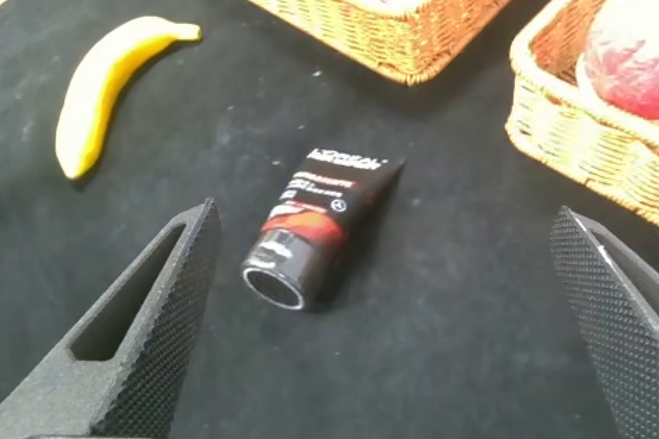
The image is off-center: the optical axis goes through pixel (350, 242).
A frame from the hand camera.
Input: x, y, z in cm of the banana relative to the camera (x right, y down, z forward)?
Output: [-19.7, -20.2, 43.6]
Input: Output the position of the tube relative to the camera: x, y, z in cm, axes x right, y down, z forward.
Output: [-0.7, -4.0, 30.4]
